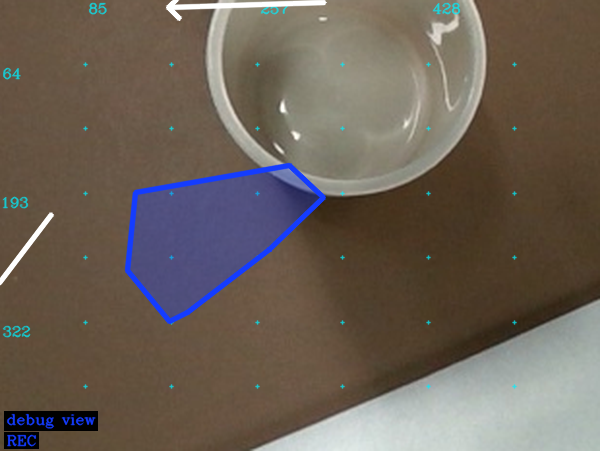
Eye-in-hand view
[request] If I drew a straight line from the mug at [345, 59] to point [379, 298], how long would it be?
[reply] I'd say 10.7 centimetres.
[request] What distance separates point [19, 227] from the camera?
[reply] Close to 33.3 centimetres.
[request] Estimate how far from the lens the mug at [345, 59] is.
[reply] Approximately 33.1 centimetres.
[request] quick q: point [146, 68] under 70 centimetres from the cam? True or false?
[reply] True
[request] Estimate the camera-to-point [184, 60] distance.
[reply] I'd say 33.3 centimetres.
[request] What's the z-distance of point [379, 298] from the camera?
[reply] Approximately 33.2 centimetres.
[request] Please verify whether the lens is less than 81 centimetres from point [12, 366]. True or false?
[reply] True
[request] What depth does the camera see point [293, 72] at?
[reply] That's 33.2 centimetres.
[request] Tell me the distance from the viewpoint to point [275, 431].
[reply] Point [275, 431] sits about 33.2 centimetres away.
